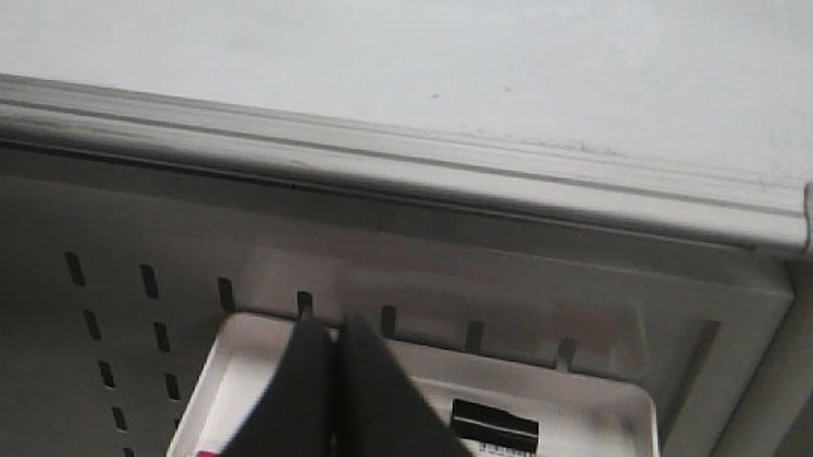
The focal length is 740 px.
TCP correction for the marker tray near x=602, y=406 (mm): 125 to the right, 151 down
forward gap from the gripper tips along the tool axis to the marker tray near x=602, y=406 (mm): 183
